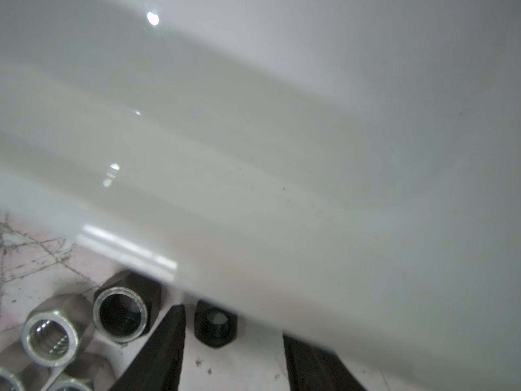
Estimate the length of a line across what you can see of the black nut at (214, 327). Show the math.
Actual size ≈ 1.8 cm
Endpoints: (194, 318), (235, 336)
Size in pixels = √((235 - 194)² + (336 - 318)²) = 45 px
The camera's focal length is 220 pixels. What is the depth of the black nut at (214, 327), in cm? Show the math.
Depth = focal length × actual size / size in pixels = 220 × 1.8 / 45 = 8.8 cm
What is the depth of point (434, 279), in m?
0.097
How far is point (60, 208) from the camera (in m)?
0.095
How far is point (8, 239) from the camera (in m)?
0.097
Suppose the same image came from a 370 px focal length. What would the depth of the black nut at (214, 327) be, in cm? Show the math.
Depth = focal length × actual size / size in pixels = 370 × 1.8 / 45 = 14.8 cm
